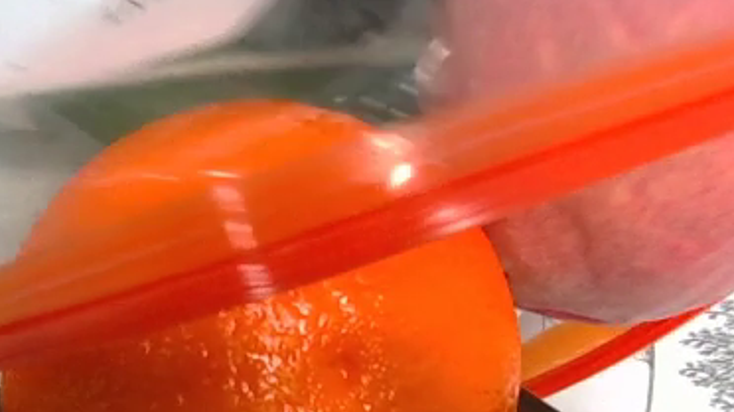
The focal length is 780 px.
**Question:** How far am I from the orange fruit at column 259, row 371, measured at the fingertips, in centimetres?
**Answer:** 6.0

